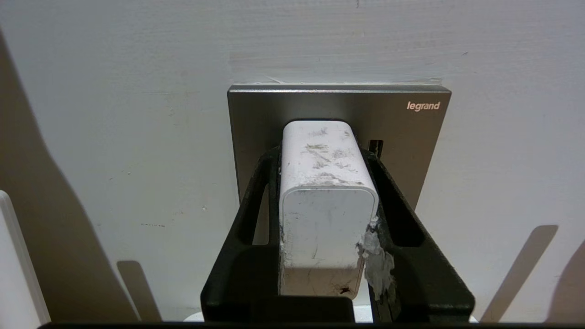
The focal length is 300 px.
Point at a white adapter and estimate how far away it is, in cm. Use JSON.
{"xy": [327, 191], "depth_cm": 8.6}
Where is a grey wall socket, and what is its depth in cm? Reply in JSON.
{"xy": [411, 132], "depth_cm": 12.3}
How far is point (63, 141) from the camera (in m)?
0.132
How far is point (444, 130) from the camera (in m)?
0.132
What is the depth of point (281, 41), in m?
0.110
